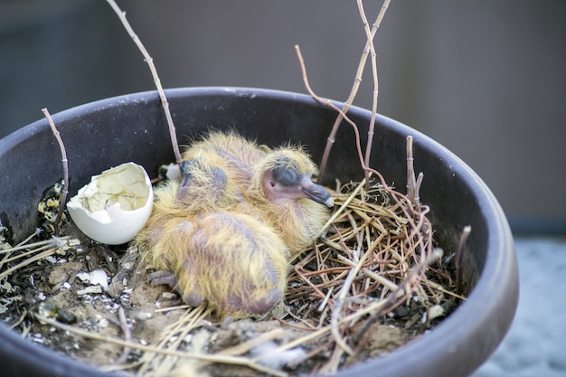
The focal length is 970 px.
Estimate the camera's range to the dried plant stalk at pixel (65, 168). Answer: 34.7 centimetres
Estimate the camera's range to the spot at pixel (237, 284). Answer: 32.1 centimetres
Estimate the camera's range to the broken eggshell at pixel (113, 204). Answer: 35.1 centimetres
